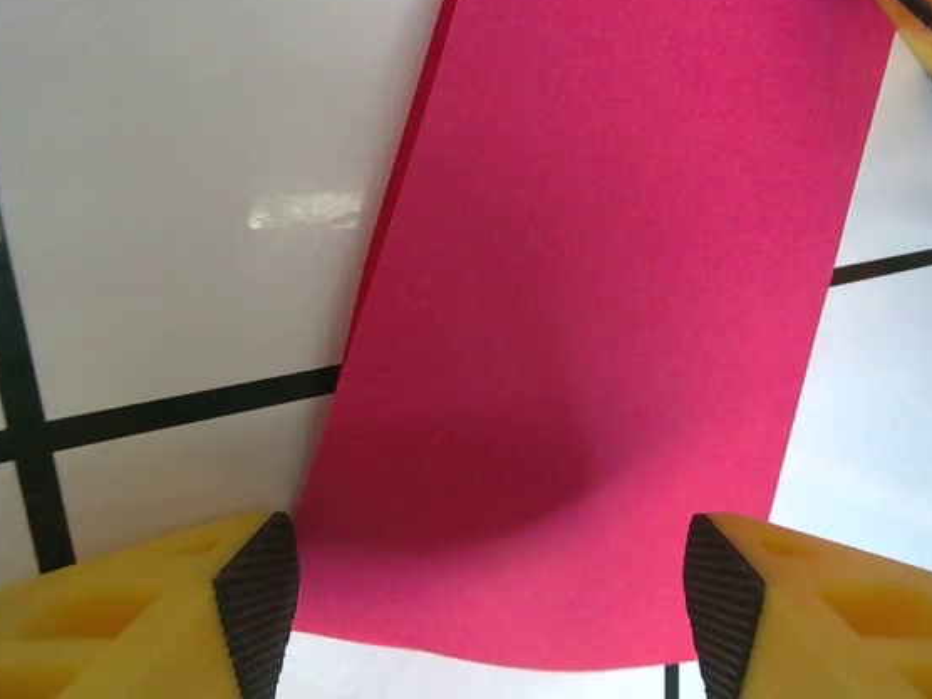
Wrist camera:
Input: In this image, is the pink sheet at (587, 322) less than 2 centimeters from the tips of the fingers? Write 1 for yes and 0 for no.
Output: 0
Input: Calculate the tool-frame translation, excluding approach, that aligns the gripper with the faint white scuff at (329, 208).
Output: left by 2.2 centimeters and up by 4.4 centimeters
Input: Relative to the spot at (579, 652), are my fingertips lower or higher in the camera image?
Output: higher
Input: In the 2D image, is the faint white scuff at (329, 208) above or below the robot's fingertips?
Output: above
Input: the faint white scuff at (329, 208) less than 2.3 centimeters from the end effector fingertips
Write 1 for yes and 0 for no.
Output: 0
